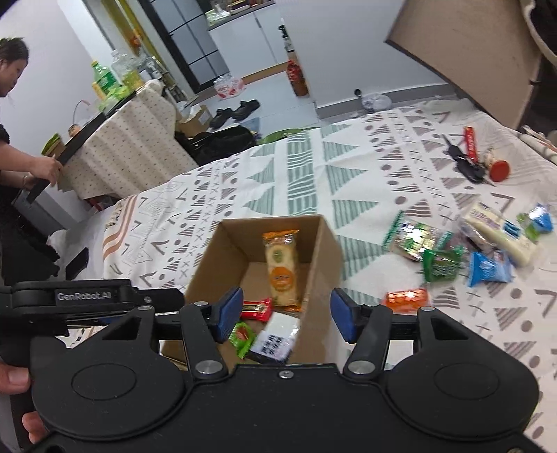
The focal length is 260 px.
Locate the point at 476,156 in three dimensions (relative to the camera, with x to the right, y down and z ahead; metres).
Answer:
(0.335, -0.125, 0.353)

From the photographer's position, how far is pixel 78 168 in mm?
727

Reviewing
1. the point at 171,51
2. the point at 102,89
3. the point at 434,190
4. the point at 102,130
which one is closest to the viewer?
the point at 434,190

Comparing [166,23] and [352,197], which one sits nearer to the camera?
[352,197]

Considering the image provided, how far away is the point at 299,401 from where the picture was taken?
0.149 ft

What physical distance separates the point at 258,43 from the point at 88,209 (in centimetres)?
213.7

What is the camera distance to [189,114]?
197.7 centimetres

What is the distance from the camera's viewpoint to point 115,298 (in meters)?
0.130

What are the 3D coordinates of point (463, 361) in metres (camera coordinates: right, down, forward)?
(0.046, 0.035, 0.049)

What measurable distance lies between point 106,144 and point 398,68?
1.528 m

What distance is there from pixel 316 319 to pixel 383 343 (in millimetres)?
190

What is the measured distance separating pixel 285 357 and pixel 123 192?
88.9 centimetres

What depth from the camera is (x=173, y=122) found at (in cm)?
95.8

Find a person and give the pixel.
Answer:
[17,161]

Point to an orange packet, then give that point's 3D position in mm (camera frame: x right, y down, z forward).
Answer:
(406, 299), at (140, 83, 271)

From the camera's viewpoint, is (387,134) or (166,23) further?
(166,23)

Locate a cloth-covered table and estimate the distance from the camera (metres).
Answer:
[122,139], 0.758 metres

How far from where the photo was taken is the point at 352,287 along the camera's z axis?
33.1 cm

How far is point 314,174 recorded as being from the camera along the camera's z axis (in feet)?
1.626

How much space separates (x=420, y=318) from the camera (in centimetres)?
7.8
